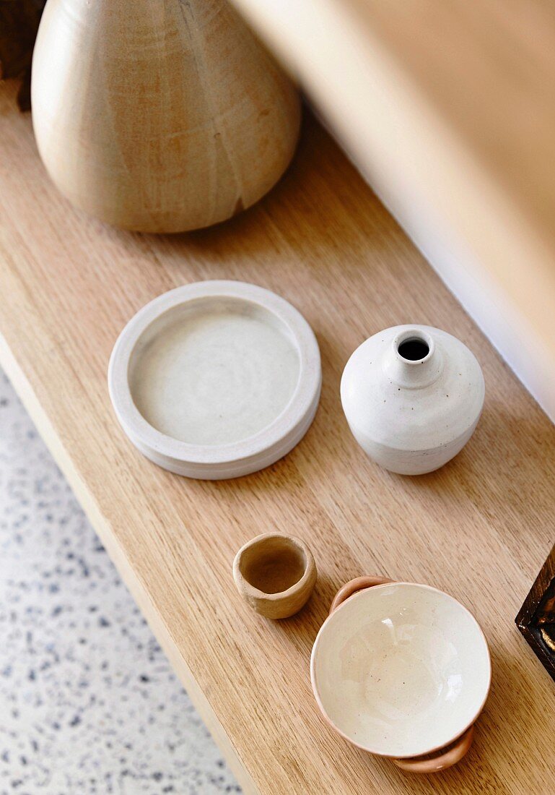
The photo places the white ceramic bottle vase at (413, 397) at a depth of 92.9 centimeters.
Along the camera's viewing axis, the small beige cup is 97.8 centimeters out.
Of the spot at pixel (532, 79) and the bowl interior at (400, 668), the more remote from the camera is the bowl interior at (400, 668).
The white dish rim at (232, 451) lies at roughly 100.5 centimeters from the camera.
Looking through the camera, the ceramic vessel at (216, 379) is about 107.2 centimeters away.
